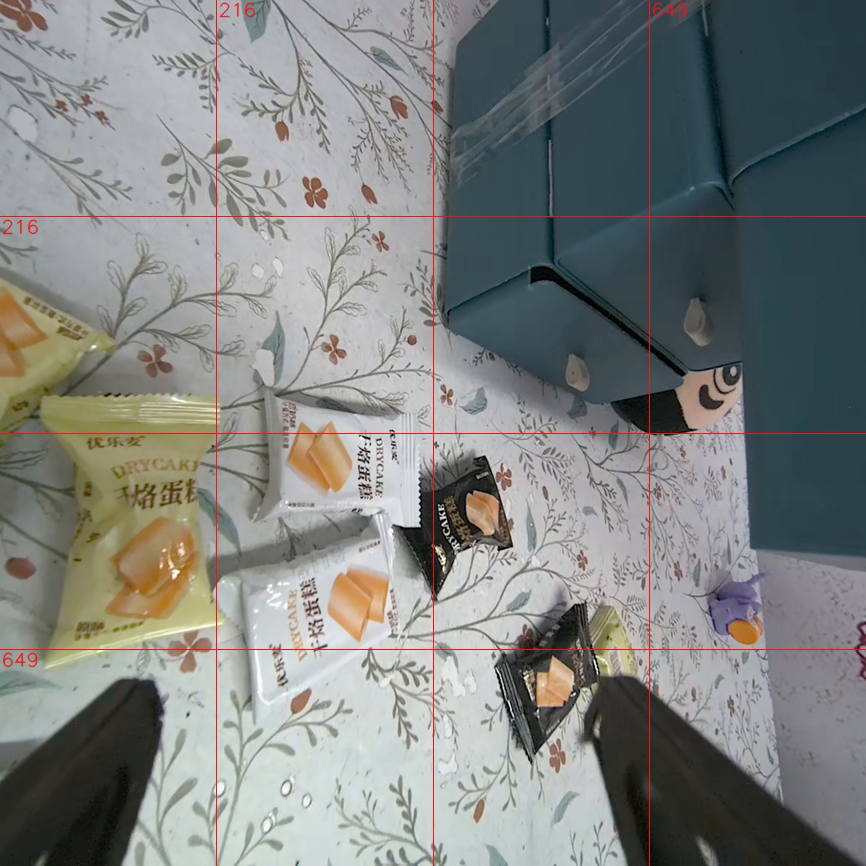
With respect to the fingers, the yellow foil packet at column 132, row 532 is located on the left.
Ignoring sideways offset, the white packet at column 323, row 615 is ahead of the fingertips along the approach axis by 8.4cm.
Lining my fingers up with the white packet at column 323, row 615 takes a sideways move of 2.7cm to the left.
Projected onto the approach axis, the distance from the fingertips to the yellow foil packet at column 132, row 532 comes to 5.6cm.
